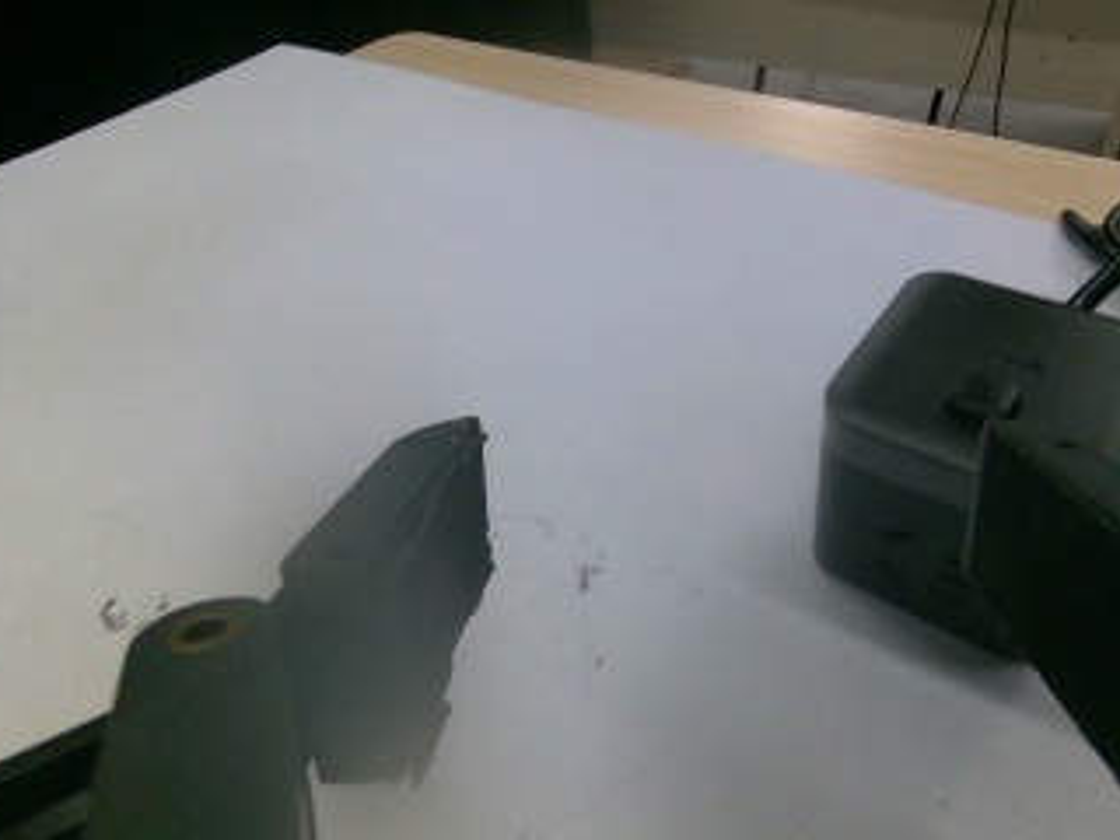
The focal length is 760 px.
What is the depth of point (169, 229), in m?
0.360
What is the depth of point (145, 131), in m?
0.449
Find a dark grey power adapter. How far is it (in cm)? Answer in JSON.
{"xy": [978, 355], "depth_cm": 16.4}
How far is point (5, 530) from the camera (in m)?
0.231
